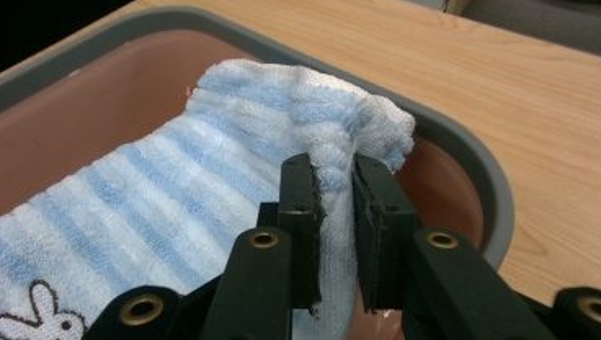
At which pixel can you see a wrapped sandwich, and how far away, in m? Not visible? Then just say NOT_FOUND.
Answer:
NOT_FOUND
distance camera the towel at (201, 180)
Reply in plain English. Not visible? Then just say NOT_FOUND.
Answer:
The distance between the lens and the towel at (201, 180) is 0.137 meters.
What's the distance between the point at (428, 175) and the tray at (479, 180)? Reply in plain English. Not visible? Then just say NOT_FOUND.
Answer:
The vector from the point at (428, 175) to the tray at (479, 180) has a length of 0.017 meters.
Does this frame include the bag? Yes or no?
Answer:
no
